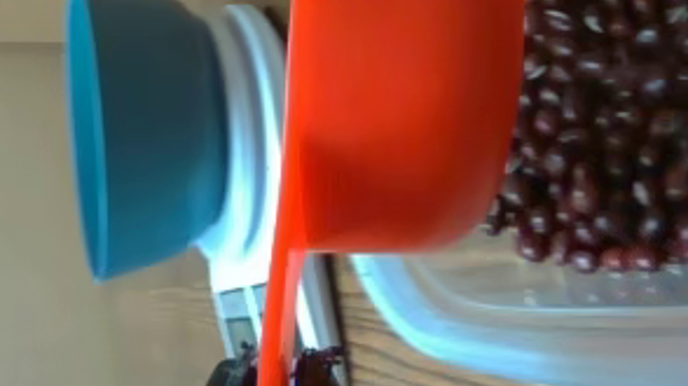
> Tell me the distance between the camera and pixel x=193, y=54. Roughly is fine.
Around 36 centimeters
> Tell me the distance between the camera and pixel x=436, y=29. Roughly is fine.
Around 9 centimeters
> Tell me the distance between the camera and pixel x=377, y=101. Roughly is fine.
Around 9 centimeters
> Tell me the distance between the camera and pixel x=71, y=225. Roughly is fine.
Around 116 centimeters
> Tell me the distance between the camera and pixel x=476, y=94. Roughly is fine.
Around 9 centimeters
> Tell me the distance between the camera and pixel x=106, y=10. Roughly is fine.
Around 35 centimeters
